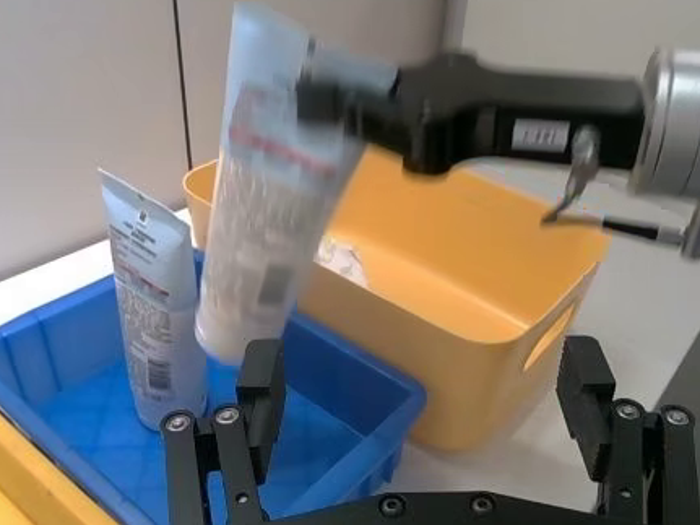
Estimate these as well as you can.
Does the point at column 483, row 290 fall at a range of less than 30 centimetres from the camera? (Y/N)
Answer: N
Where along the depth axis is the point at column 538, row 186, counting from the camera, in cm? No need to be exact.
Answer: 85 centimetres
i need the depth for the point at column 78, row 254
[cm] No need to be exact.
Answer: 60 centimetres
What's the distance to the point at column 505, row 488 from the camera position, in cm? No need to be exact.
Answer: 43 centimetres
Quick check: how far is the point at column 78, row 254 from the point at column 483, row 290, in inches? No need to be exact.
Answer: 15 inches
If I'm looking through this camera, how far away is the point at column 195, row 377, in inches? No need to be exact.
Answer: 17 inches
